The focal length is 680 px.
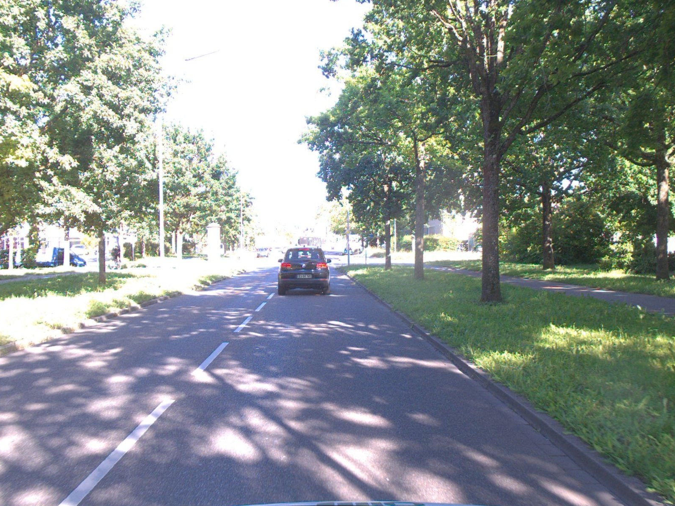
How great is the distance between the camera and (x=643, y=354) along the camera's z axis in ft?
30.2

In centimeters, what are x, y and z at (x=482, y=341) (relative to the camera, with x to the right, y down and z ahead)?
(218, 126, 1023)

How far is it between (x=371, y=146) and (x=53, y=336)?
2016 cm

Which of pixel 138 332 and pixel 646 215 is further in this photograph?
pixel 646 215

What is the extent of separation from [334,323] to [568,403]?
8.55 meters

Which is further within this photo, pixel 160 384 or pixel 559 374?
pixel 160 384

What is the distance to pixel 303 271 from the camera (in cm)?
2293

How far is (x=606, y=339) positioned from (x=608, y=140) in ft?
54.9

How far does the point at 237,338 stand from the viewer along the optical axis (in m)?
11.7

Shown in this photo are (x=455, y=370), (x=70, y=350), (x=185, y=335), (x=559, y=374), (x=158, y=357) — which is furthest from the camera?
(x=185, y=335)

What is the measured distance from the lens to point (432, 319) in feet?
43.4

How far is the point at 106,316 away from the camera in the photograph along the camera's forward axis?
16.4 meters

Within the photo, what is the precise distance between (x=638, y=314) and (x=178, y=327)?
9.10 m

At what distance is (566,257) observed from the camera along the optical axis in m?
44.4

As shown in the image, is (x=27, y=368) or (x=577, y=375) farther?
(x=27, y=368)

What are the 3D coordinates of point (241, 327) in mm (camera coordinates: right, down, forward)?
(-1930, 1411, 13612)

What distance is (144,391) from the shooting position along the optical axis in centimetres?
742

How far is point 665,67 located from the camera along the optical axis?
9.31 m

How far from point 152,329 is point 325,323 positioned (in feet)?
11.6

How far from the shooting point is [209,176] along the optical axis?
48921 mm

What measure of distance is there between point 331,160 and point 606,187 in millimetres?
14653

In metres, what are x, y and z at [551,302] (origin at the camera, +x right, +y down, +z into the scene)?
(5.18, 1.16, 16.53)

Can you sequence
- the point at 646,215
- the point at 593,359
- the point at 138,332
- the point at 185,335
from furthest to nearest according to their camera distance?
1. the point at 646,215
2. the point at 138,332
3. the point at 185,335
4. the point at 593,359
